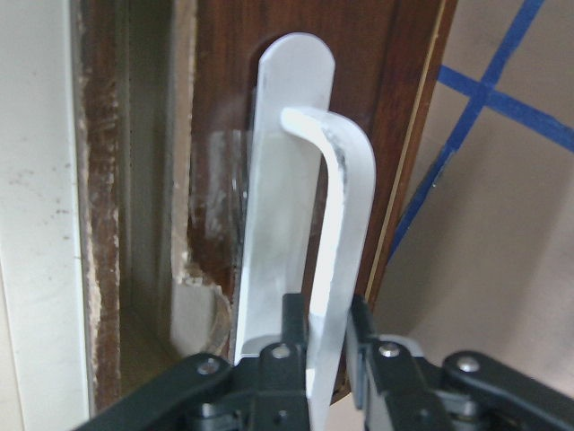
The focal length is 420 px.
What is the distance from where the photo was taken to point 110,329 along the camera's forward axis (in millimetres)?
182

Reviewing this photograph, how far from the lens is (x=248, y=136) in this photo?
0.129 m

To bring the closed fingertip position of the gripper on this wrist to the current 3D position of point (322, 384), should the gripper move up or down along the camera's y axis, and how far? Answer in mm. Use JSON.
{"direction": "down", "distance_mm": 21}

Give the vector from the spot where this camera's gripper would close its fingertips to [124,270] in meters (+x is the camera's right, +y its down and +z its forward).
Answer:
(-0.090, -0.013, 0.034)

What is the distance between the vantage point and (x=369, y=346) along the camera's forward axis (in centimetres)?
11.6

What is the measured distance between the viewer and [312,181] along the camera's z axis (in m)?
0.146

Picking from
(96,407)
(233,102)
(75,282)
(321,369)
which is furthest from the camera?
(96,407)

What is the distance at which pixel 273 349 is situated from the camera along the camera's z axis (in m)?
0.110

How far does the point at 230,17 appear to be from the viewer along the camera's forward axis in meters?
0.112

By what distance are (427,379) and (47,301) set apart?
14.7cm

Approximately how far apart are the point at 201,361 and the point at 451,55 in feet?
0.756

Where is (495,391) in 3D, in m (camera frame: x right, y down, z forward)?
(0.045, 0.040, 0.094)

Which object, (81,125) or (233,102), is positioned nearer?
(233,102)

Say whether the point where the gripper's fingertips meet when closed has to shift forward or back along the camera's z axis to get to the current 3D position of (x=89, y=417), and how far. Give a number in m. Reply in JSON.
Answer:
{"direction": "forward", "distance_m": 0.041}

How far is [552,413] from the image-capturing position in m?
0.086

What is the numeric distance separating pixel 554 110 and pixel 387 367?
182mm

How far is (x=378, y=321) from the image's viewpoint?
33.0 centimetres

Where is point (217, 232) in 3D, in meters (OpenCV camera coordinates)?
(-0.025, 0.006, 0.136)

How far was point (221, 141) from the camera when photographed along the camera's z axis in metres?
0.124

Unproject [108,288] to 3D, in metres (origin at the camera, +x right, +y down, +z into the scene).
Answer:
(-0.077, 0.031, 0.174)

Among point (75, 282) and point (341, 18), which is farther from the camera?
point (75, 282)

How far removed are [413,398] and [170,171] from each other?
89 millimetres

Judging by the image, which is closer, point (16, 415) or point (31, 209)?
point (31, 209)

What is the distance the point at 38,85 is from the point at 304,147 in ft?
0.294

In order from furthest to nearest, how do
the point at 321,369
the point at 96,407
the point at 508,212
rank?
the point at 508,212 > the point at 96,407 > the point at 321,369

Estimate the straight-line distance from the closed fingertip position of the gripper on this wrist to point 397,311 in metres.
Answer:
0.171

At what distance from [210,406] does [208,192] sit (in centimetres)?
6.0
